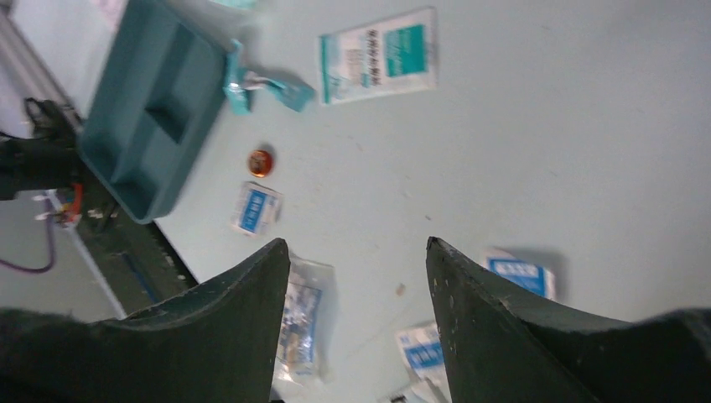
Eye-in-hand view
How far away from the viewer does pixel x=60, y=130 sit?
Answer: 478 mm
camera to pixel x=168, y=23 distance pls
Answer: 387 mm
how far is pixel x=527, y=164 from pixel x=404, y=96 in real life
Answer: 105 mm
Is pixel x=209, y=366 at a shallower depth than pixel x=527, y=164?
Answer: yes
